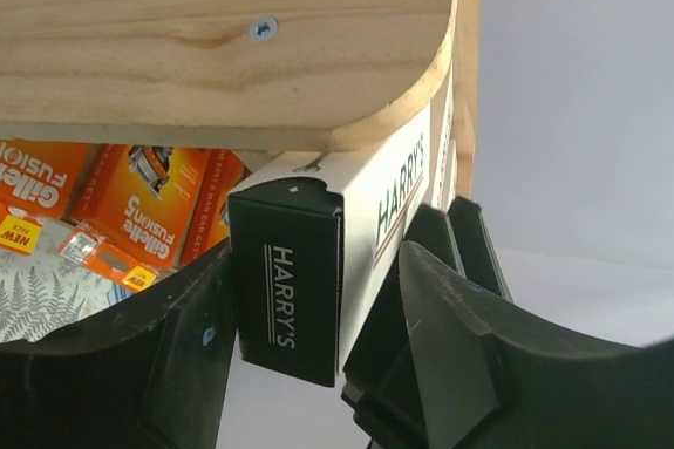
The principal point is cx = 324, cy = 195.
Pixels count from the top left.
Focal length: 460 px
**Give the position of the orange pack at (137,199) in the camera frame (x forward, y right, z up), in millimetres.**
(361, -147, -4)

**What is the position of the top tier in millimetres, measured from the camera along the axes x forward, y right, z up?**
(167, -80, 64)

